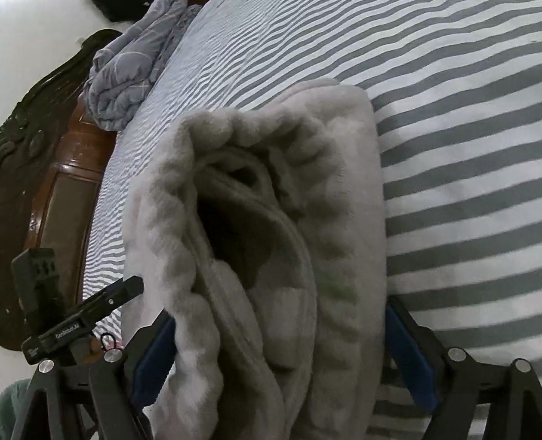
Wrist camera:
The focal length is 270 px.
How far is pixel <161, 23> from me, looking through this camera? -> 0.909 metres
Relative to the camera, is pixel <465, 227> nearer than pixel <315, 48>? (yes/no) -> Yes
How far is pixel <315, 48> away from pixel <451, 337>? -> 0.212 metres
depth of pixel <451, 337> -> 0.073 metres
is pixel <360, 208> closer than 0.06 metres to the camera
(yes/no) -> No
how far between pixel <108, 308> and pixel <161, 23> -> 1.286 metres
